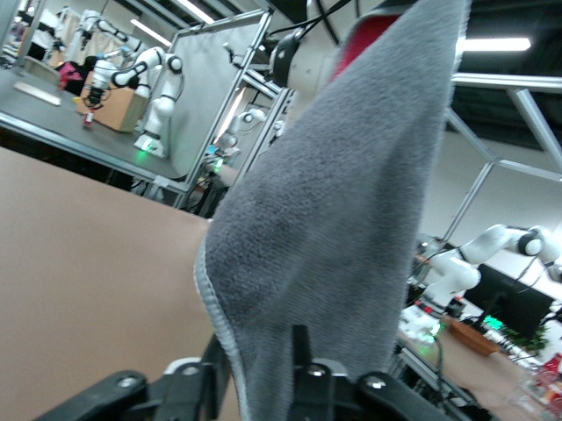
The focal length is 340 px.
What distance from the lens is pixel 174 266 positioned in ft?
3.199

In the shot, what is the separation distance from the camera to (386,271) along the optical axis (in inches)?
6.38

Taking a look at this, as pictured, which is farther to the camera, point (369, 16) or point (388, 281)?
point (369, 16)

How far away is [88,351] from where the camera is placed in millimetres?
528

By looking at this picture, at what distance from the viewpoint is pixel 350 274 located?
16.0cm

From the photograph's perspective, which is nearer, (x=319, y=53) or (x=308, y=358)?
(x=308, y=358)

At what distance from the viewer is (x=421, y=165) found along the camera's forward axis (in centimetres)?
15.4

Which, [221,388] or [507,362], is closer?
[221,388]

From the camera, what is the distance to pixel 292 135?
0.150 meters

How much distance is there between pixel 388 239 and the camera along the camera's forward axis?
16.1 centimetres

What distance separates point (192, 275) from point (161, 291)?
17.3 cm

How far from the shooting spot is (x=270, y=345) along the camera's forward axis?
0.146 metres

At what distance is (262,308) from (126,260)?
822 mm

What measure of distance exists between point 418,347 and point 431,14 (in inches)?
61.76

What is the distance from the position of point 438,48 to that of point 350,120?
5.1 centimetres

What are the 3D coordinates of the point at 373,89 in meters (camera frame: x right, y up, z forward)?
(0.038, 0.053, 0.144)

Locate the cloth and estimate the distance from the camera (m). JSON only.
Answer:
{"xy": [333, 220], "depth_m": 0.148}

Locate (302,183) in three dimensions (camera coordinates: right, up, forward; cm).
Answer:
(0.8, 1.2, 13.9)
